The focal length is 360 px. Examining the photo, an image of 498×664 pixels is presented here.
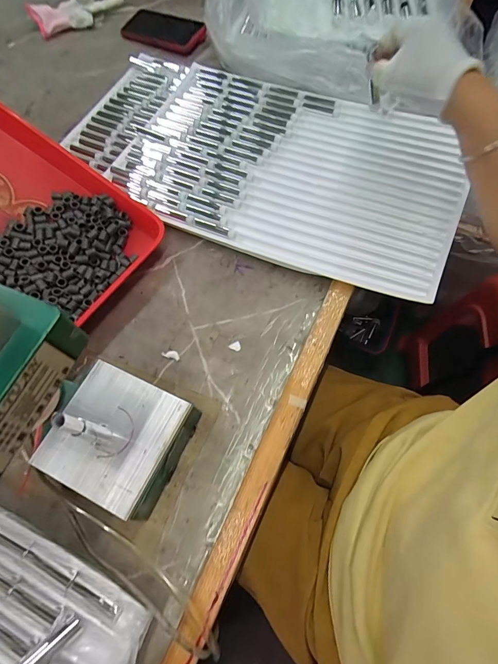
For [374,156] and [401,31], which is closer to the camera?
[401,31]

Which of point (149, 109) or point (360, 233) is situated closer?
point (360, 233)

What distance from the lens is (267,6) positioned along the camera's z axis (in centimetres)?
58.5

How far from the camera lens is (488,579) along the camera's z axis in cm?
17.6

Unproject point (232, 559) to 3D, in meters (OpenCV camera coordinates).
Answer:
(-0.015, 0.215, 0.333)

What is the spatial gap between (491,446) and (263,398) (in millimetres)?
232

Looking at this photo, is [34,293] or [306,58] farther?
[306,58]

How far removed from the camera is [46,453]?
1.201 feet

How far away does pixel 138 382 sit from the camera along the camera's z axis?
386 millimetres

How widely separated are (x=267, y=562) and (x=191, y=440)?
0.165 metres

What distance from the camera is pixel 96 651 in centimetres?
30.0

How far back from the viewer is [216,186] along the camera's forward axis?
529 millimetres

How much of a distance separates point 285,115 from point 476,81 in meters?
0.301

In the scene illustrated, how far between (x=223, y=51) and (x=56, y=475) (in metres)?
0.717

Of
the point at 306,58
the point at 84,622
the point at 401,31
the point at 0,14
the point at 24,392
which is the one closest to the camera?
the point at 24,392

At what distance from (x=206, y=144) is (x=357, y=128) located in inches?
9.19

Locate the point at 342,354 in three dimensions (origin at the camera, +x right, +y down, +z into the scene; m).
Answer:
(0.269, 0.066, 1.007)

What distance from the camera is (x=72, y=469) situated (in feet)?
1.167

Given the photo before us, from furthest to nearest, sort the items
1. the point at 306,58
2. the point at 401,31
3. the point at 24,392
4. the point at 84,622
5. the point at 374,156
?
the point at 306,58 > the point at 374,156 > the point at 401,31 > the point at 84,622 > the point at 24,392

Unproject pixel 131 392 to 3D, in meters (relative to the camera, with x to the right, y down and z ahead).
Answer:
(-0.123, 0.064, 0.383)

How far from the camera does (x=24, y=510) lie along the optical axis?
0.382 m

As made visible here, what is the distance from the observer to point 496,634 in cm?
15.9

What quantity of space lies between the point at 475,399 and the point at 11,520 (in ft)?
1.369
